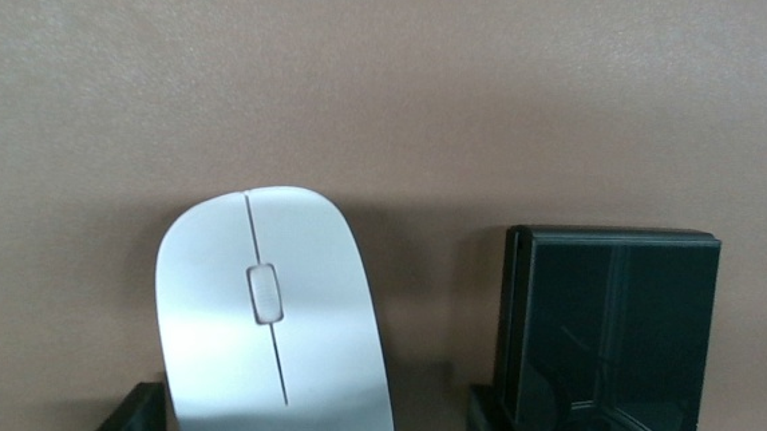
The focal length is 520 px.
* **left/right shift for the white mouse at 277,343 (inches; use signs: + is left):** +0.4
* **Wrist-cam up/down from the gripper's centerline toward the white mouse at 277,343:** up
